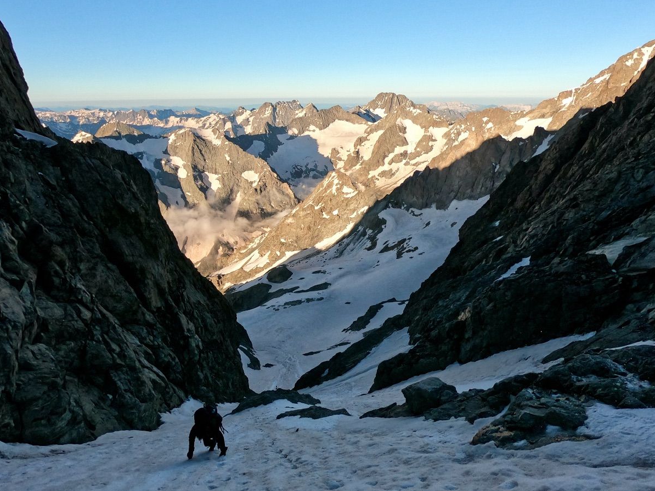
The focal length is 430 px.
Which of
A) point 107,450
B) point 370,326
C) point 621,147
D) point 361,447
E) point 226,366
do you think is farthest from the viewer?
point 370,326

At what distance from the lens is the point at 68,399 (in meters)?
14.9

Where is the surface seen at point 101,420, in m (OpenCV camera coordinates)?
(-8.35, 6.48, 16.05)

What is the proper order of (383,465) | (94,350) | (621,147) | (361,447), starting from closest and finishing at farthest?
(383,465) < (361,447) < (94,350) < (621,147)

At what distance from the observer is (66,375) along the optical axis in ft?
53.2

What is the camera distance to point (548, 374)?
11.0 metres

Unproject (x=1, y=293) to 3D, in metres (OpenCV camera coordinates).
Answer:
(-10.15, 1.49, 13.49)

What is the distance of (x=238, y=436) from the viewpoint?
15315 millimetres

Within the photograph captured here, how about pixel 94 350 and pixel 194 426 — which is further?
pixel 94 350

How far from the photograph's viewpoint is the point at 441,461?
8.76 metres

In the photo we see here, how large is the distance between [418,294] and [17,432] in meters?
43.0

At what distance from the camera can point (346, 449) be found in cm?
1122

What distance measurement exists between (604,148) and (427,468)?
1288 inches

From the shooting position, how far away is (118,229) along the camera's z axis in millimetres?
25530

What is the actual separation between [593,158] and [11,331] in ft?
123

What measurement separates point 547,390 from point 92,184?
24605 mm

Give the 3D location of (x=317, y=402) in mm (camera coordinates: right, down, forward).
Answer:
(-580, 9462, 26145)

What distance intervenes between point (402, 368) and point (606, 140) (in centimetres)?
2390

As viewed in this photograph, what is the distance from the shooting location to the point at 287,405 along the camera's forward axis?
73.4 feet

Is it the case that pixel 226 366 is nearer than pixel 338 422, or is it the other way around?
pixel 338 422

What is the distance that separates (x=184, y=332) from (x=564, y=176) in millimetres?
32810

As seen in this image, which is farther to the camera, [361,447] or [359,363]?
[359,363]

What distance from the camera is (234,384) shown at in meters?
38.2
